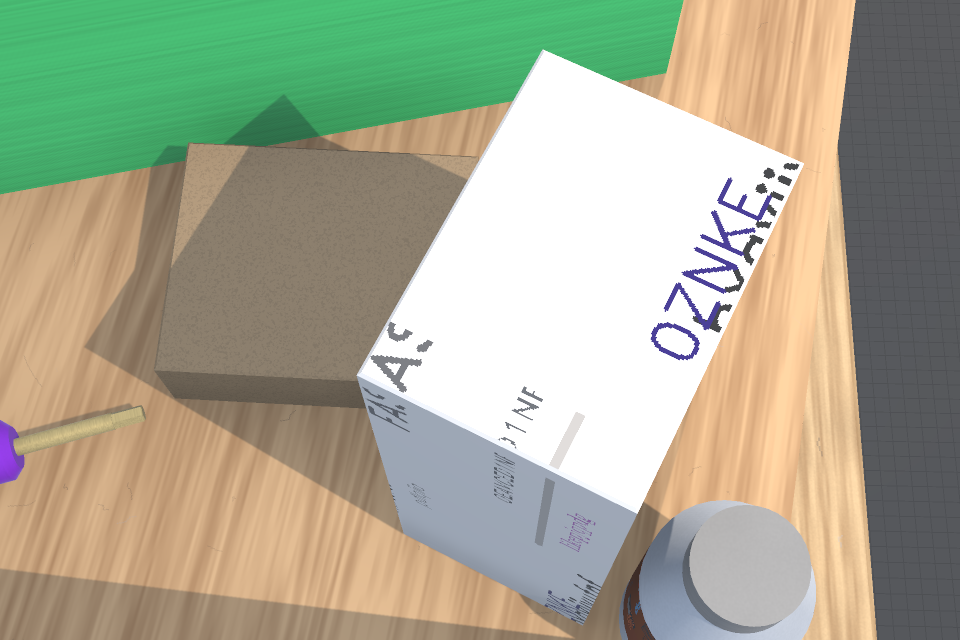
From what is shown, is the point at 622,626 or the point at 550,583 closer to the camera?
the point at 550,583

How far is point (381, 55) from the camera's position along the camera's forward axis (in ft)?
1.452

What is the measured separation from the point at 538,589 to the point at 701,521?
0.071 m

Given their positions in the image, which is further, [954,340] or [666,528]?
[954,340]

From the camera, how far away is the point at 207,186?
44.2cm

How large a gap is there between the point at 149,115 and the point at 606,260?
221 millimetres

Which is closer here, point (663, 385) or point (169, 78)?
point (663, 385)

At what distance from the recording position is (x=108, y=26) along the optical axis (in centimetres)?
39.8

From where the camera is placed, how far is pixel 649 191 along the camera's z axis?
11.45 inches

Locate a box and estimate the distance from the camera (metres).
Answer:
[293,267], 0.432 metres

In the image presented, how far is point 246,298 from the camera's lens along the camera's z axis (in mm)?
428

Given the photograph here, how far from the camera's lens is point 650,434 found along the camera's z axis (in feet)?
0.892

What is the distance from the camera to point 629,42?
467 millimetres

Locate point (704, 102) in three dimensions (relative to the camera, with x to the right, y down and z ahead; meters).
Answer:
(0.082, -0.080, 0.488)

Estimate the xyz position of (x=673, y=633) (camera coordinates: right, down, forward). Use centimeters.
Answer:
(5.1, 8.2, 34.9)

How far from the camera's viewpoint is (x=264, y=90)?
0.448 meters

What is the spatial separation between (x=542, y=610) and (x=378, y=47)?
19.0cm
